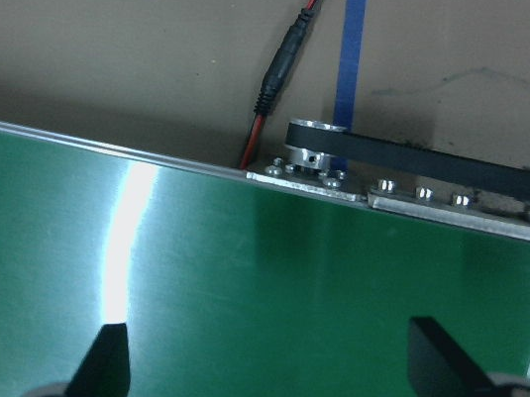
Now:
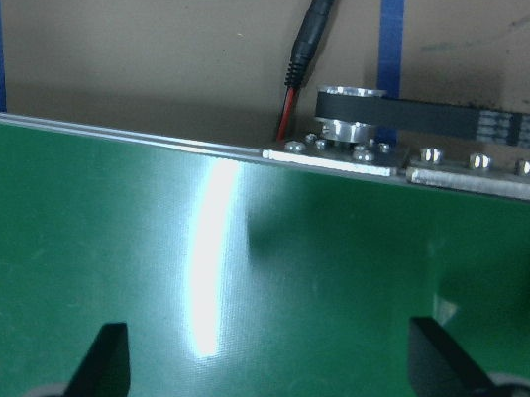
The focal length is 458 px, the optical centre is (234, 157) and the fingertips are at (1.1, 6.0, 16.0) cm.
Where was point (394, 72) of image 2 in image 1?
[348, 110]
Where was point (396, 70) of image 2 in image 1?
[350, 108]
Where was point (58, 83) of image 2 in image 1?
[23, 87]
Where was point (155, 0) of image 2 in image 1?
[132, 19]
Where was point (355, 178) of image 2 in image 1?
[327, 201]
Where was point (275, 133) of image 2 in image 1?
[241, 154]
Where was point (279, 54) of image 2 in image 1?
[249, 84]
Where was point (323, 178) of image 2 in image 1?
[299, 199]
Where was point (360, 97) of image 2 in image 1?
[326, 131]
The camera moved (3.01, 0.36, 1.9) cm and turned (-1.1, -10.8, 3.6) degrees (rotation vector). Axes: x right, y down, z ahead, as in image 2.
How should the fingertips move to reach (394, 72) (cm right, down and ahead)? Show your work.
Match in image 1: (348, 110)
Lens distortion: small
With the camera's turn undone = (348, 110) rotated by (1.1, 10.8, -3.6) degrees = (442, 87)
Parallax in x = 442 - 394 = 48 px
Pixels from centre = 442 - 234 = 208 px
Depth = (focal length × move right - pixels from centre × move ahead) / parallax = (458 × 3.01 - 208 × 1.9) / 48 = (1378.58 - 395.2) / 48 = 983.38 / 48 = 20.5 cm
Right of the camera = (x - centre x) × depth / focal length = (394 - 234) × 20.5 / 458 = 7.2 cm
Down from the camera = (y - centre y) × depth / focal length = (72 - 157) × 20.5 / 458 = -3.8 cm
From the fingertips = (right, down, depth) - fingertips = (7.2, -3.8, 20.5) - (1.1, 6.0, 16.0) = (6.1, -9.8, 4.5) cm
Between the fingers? no
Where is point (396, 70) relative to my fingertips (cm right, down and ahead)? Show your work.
Match in image 1: (350, 108)
Lens distortion: small
With the camera's turn undone = (350, 108) rotated by (1.1, 10.8, -3.6) degrees = (444, 85)
Parallax in x = 444 - 396 = 48 px
Pixels from centre = 444 - 234 = 210 px
Depth = (focal length × move right - pixels from centre × move ahead) / parallax = (458 × 3.01 - 210 × 1.9) / 48 = (1378.58 - 399) / 48 = 979.58 / 48 = 20.4 cm
Right of the camera = (x - centre x) × depth / focal length = (396 - 234) × 20.4 / 458 = 7.2 cm
Down from the camera = (y - centre y) × depth / focal length = (70 - 157) × 20.4 / 458 = -3.9 cm
From the fingertips = (right, down, depth) - fingertips = (7.2, -3.9, 20.4) - (1.1, 6.0, 16.0) = (6.1, -9.9, 4.4) cm
Between the fingers? no
